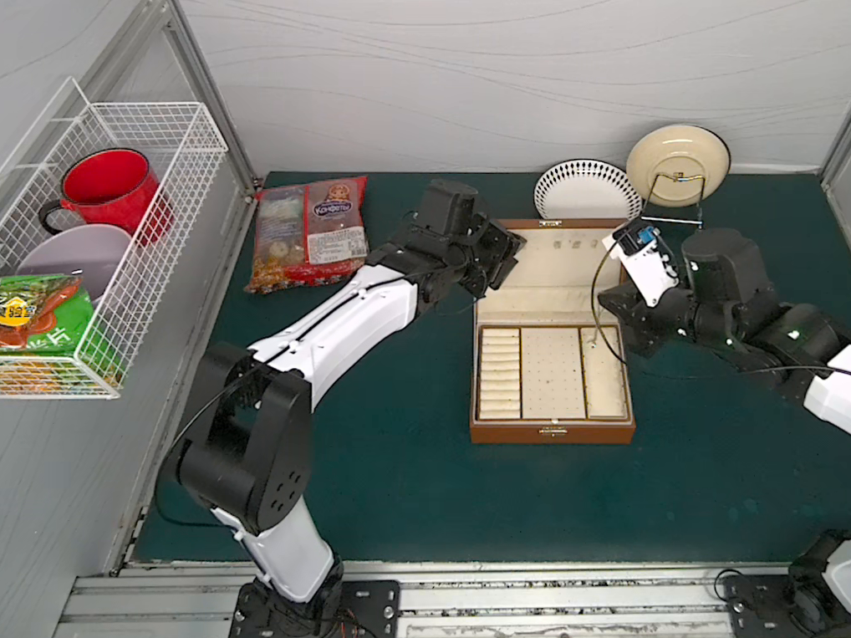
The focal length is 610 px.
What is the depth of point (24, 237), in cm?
66.2
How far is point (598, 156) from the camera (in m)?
1.241
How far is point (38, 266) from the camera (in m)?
0.636
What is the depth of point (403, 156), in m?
1.226
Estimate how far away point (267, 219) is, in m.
1.113
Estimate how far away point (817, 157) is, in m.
1.252
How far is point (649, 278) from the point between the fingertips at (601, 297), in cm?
11.0
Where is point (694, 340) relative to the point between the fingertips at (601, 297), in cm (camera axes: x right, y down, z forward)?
8.3, 3.4, -11.5
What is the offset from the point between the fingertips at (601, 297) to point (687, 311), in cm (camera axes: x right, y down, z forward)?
7.2, 0.1, -12.8
